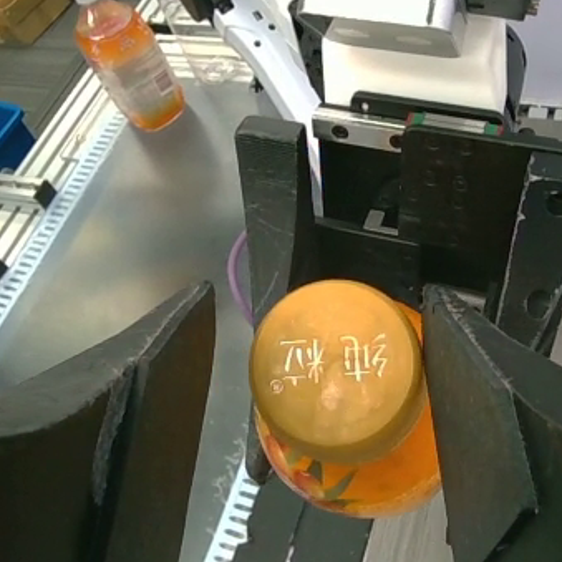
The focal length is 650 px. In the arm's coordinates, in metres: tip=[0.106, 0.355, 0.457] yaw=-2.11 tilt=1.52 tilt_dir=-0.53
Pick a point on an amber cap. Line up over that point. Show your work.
Amber cap: pixel (337, 373)
Where the gripper would land: (315, 298)
Error right in the picture: about 0.005 m
Error up in the picture: about -0.019 m
Picture right, in the arm's axes = (cos(yaw), sin(yaw)) = (cos(-2.11), sin(-2.11)) = (-0.513, -0.858)
Picture up, in the arm's axes = (-sin(yaw), cos(yaw)) = (0.858, -0.513)
Move = error right * picture right + error up * picture up = 0.005 * (-0.513, -0.858) + (-0.019) * (0.858, -0.513) = (-0.019, 0.005) m
Goal = tip + move = (0.106, 0.355) + (-0.019, 0.005) = (0.087, 0.360) m
Length of the move = sqrt((-0.019)^2 + 0.005^2) = 0.01965 m
Lined up before moving (within 0.02 m)? 0.01965 < 0.02, so yes
